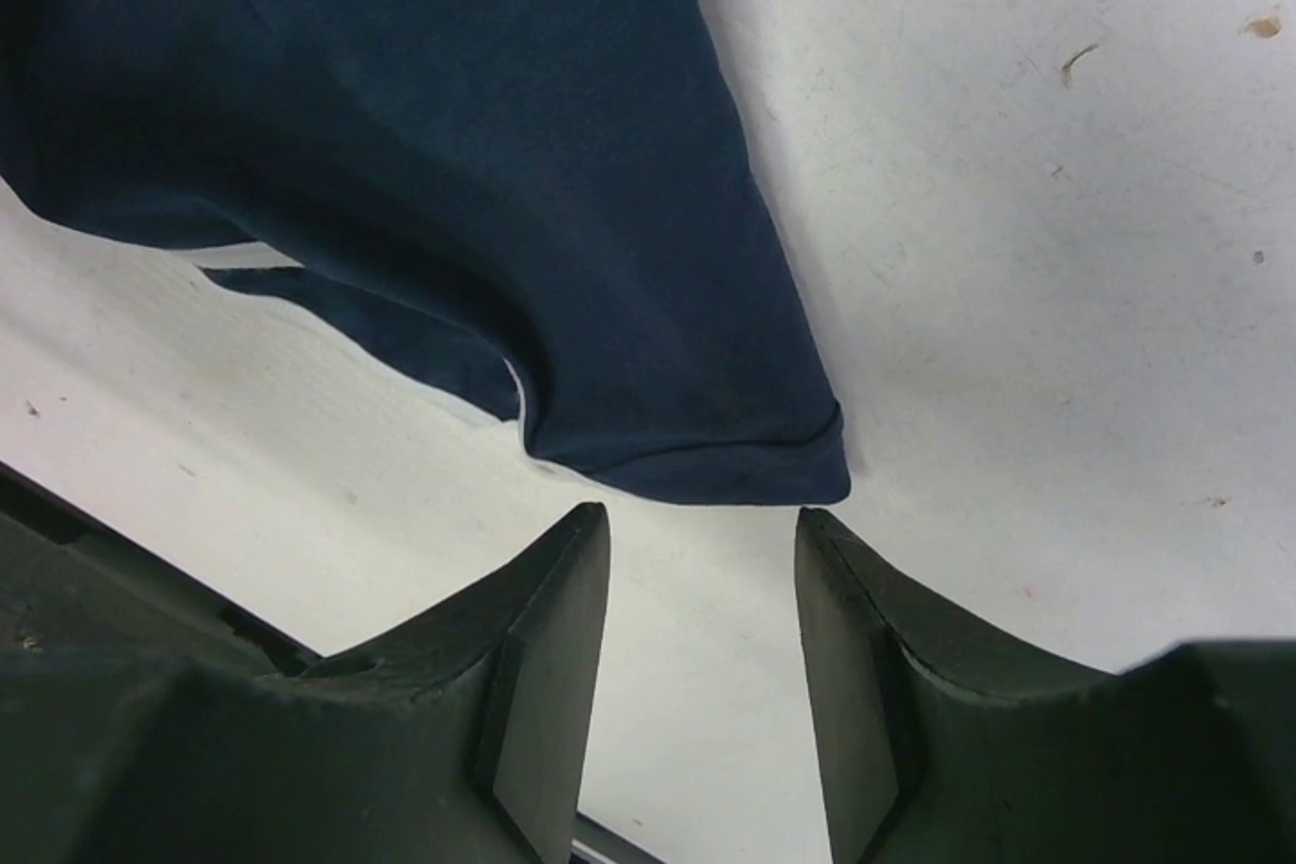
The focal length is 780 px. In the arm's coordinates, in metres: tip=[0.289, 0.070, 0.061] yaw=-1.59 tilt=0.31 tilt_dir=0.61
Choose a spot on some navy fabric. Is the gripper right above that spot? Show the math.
Navy fabric: at (479, 152)
Going straight down, the gripper lands at: (736, 397)
Error right in the picture ≈ -0.055 m
Error up in the picture ≈ 0.054 m
Picture right, in the arm's axes = (cos(yaw), sin(yaw)) = (cos(-1.59), sin(-1.59)) = (-0.019, -1.000)
Picture up, in the arm's axes = (-sin(yaw), cos(yaw)) = (1.000, -0.019)
Move = error right × picture right + error up × picture up = -0.055 × (-0.019, -1.000) + 0.054 × (1.000, -0.019) = (0.055, 0.054) m
Goal = tip + move = (0.289, 0.070) + (0.055, 0.054) = (0.344, 0.124) m
Distance to move = √(0.055² + 0.054²) = 0.077 m
Lined up (within 0.02 m)? 0.077 ≥ 0.02, so no
